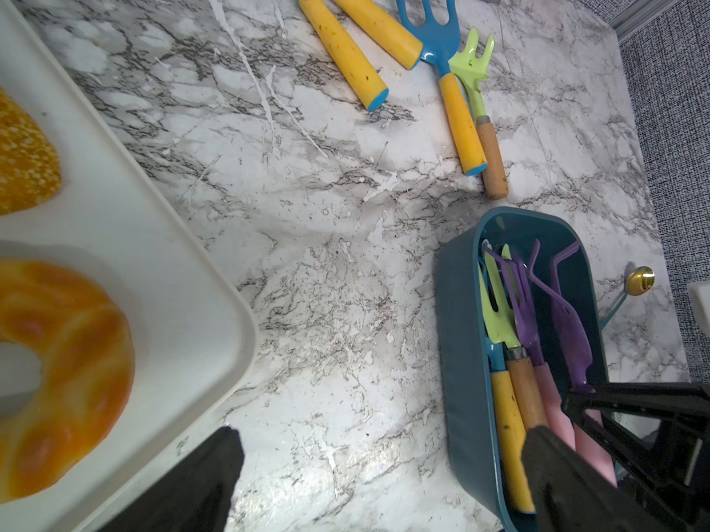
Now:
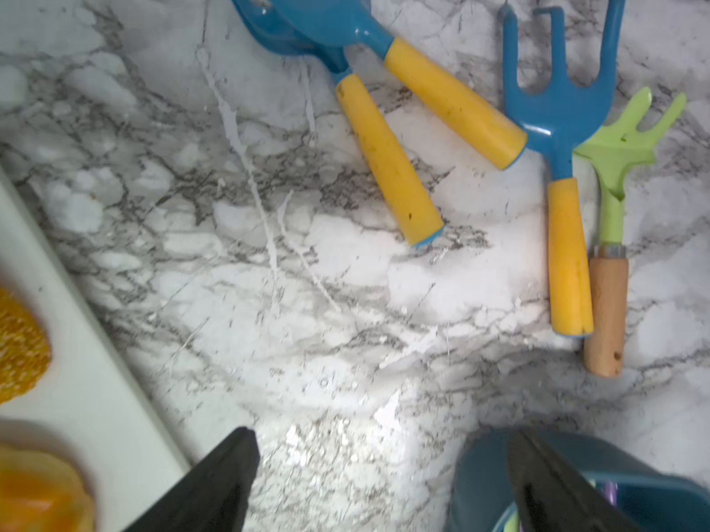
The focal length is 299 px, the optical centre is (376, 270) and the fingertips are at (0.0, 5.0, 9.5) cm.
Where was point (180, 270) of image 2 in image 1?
[189, 114]
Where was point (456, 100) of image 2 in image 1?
[378, 15]
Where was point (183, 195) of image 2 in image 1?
[184, 55]
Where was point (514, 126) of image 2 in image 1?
[414, 37]
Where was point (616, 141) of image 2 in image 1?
[467, 65]
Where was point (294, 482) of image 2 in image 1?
[317, 298]
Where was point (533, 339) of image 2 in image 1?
[456, 183]
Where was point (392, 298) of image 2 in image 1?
[362, 150]
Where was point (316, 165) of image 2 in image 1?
[289, 51]
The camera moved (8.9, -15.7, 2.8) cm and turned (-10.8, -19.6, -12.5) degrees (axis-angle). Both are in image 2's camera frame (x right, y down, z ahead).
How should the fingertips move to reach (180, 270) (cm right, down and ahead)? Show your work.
In image 1: (189, 114)
Lens distortion: small
With the camera's turn undone = (189, 114) rotated by (10.8, 19.6, 12.5) degrees = (337, 33)
Parallax in y = 33 - 270 = -237 px
Pixels from centre = 33 - 270 = -237 px
Depth = (focal length · move down - pixels from centre · move ahead) / parallax = (299 · (-15.7) - (-237) · 2.8) / (-237) = (-4694.3 - (-663.6)) / (-237) = -4030.7 / (-237) = 17.0 cm
Right of the camera = (x - centre x) · depth / focal length = (180 - 376) · 17.0 / 299 = -11.1 cm
Down from the camera = (y - centre y) · depth / focal length = (270 - 270) · 17.0 / 299 = 0.0 cm
Offset = (right, down, depth) - fingertips = (-11.1, 0.0, 17.0) - (0.0, 5.0, 9.5) = (-11.1, -5.0, 7.5) cm
Would closing now pinch that exact spot? no
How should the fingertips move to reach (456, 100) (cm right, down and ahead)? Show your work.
In image 1: (378, 15)
Lens distortion: small, but non-square pixels can throw off triangulation
Depth ≈ 17.9 cm
Right of the camera ≈ 4.8 cm
Down from the camera ≈ -9.6 cm
Offset = (right, down, depth) - fingertips = (4.8, -9.6, 17.9) - (0.0, 5.0, 9.5) = (4.8, -14.6, 8.4) cm
Would closing now pinch that exact spot? no
